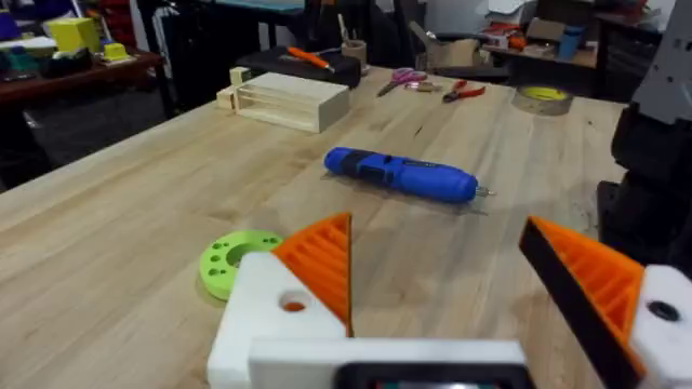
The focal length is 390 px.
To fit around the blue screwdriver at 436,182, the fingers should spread four centimetres.
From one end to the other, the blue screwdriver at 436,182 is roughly twenty-three centimetres.
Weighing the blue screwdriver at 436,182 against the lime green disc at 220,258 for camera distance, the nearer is the lime green disc.
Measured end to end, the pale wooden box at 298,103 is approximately twenty-one centimetres.
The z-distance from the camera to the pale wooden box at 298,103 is sixty-eight centimetres.
